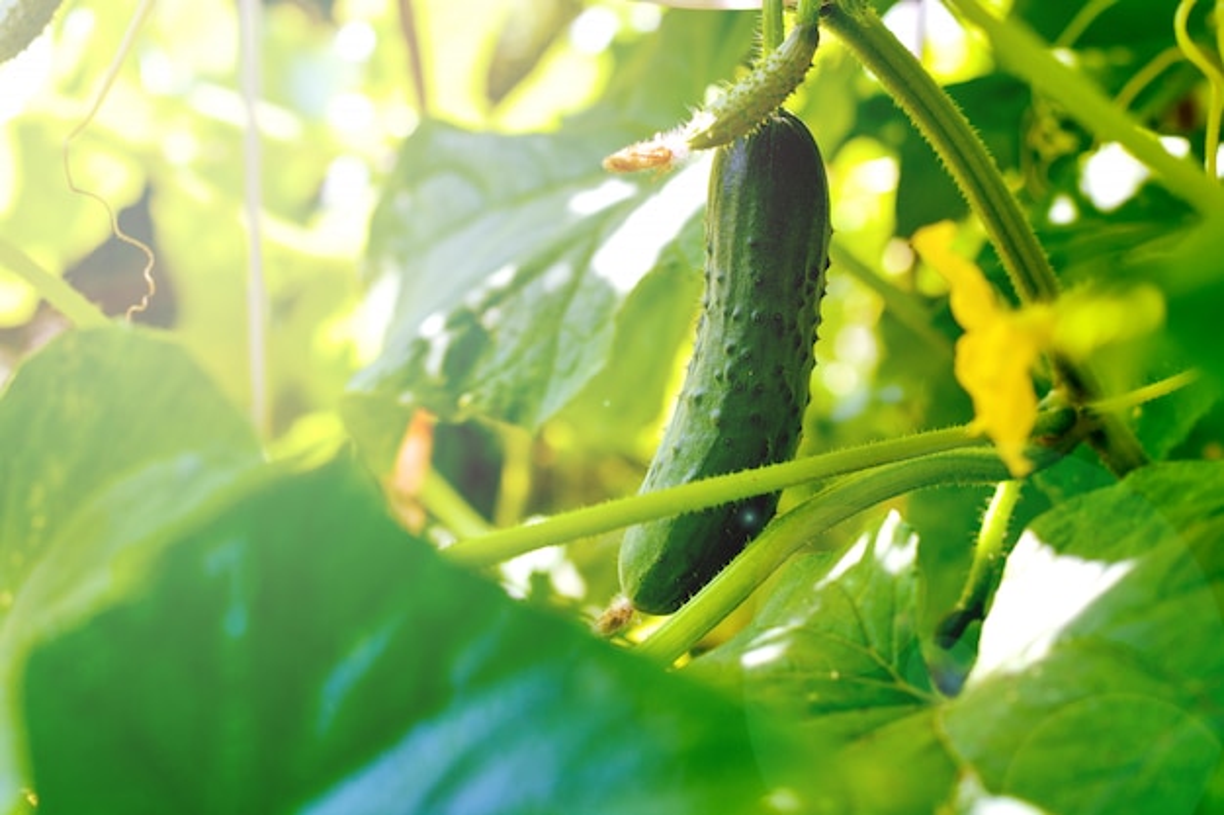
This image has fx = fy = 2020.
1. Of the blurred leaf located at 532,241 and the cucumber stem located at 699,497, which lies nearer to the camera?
cucumber stem
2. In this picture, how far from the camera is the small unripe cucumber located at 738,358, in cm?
45.5
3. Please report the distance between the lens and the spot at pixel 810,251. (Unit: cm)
45.8
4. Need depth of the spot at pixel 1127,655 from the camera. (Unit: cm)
36.4
